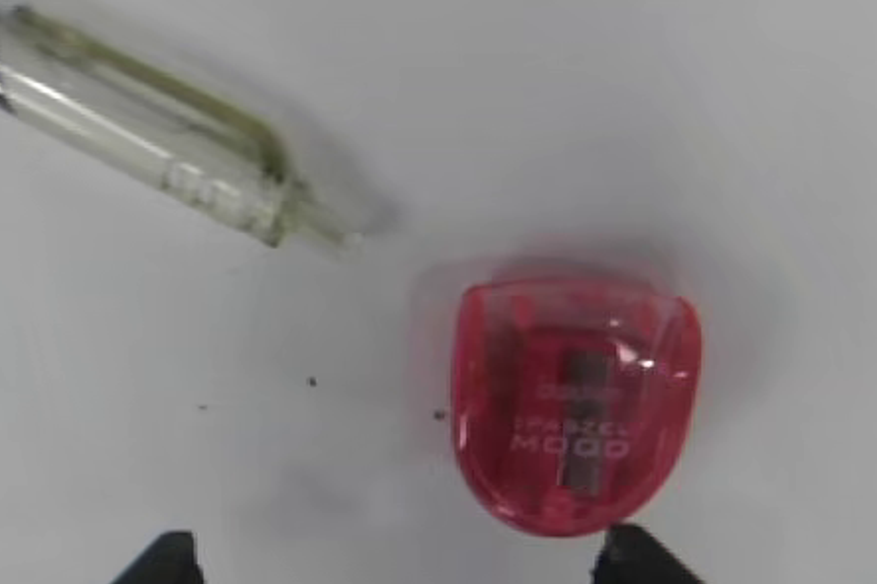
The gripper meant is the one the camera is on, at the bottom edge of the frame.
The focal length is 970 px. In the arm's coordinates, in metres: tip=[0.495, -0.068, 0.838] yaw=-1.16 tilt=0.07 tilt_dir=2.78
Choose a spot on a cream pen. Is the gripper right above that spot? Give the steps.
Cream pen: pixel (162, 129)
Going straight down, the gripper lands at: (401, 369)
Gap right in the picture: about -0.035 m
Gap up in the picture: about 0.042 m
Picture right, in the arm's axes = (cos(yaw), sin(yaw)) = (cos(-1.16), sin(-1.16)) = (0.399, -0.917)
Picture up, in the arm's axes = (-sin(yaw), cos(yaw)) = (0.917, 0.399)
Move = gap right * picture right + gap up * picture up = -0.035 * (0.399, -0.917) + 0.042 * (0.917, 0.399) = (0.025, 0.049) m
New position = tip + move = (0.495, -0.068) + (0.025, 0.049) = (0.520, -0.019) m
Length of the move = sqrt(0.025^2 + 0.049^2) = 0.055 m
Lined up (within 0.02 m)? 0.055 >= 0.02, so no
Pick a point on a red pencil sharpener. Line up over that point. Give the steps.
Red pencil sharpener: pixel (575, 369)
Going straight down, the gripper lands at: (401, 369)
Gap right in the picture: about 0.027 m
Gap up in the picture: about 0.009 m
Picture right, in the arm's axes = (cos(yaw), sin(yaw)) = (cos(-1.16), sin(-1.16)) = (0.399, -0.917)
Picture up, in the arm's axes = (-sin(yaw), cos(yaw)) = (0.917, 0.399)
Move = gap right * picture right + gap up * picture up = 0.027 * (0.399, -0.917) + 0.009 * (0.917, 0.399) = (0.019, -0.021) m
New position = tip + move = (0.495, -0.068) + (0.019, -0.021) = (0.514, -0.089) m
Length of the move = sqrt(0.019^2 + (-0.021)^2) = 0.028 m
Already lined up (within 0.02 m)? 0.028 >= 0.02, so no
